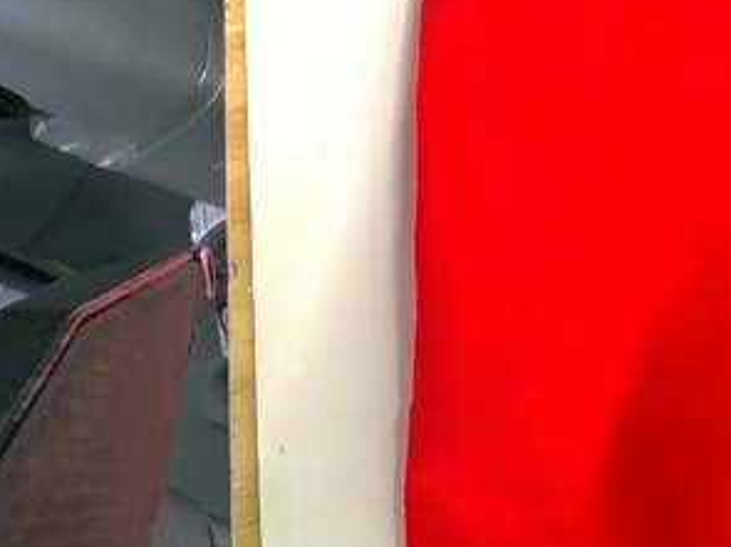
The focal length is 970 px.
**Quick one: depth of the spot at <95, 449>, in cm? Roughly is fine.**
It's roughly 8cm from the lens.

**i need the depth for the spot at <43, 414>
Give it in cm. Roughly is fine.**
Roughly 7cm.

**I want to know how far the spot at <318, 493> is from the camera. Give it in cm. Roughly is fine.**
Approximately 16cm.

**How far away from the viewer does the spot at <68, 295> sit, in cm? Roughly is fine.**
Somewhere near 8cm.

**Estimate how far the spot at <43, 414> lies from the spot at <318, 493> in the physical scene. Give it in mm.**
Around 91mm, point to point.

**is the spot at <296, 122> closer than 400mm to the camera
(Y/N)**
Y

